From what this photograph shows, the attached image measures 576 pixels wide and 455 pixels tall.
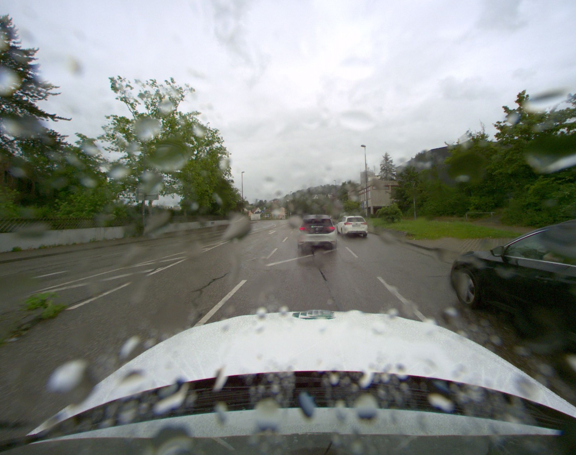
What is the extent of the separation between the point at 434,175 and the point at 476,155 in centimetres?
763

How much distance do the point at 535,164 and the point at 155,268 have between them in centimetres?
2639

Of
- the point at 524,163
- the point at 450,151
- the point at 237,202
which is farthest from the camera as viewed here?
the point at 237,202

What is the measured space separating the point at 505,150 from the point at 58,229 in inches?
1250

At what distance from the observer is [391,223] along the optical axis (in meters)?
21.3

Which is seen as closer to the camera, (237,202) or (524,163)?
(524,163)

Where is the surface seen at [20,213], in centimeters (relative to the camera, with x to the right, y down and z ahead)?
(-1560, -86, 1663)

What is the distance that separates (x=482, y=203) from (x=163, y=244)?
27.7 metres

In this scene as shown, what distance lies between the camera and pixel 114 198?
836 inches

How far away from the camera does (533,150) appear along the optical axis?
68.9 feet

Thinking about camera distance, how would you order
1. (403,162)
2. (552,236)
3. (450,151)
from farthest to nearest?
(403,162) → (450,151) → (552,236)

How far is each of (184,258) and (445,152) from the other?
3974 cm

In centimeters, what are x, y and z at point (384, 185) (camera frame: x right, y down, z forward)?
(1881, -811, 4850)

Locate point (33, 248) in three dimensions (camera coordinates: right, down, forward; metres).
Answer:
(-13.29, 1.03, 14.96)

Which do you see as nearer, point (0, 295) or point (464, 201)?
point (0, 295)

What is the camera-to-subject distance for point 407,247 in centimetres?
1140

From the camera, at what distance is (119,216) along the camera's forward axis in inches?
831

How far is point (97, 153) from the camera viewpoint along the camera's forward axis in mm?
26110

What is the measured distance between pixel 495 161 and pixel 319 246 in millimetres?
23309

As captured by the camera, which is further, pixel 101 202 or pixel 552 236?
pixel 101 202

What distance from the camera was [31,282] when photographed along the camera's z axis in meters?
6.99

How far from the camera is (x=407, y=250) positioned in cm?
1050

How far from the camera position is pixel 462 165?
26.2m
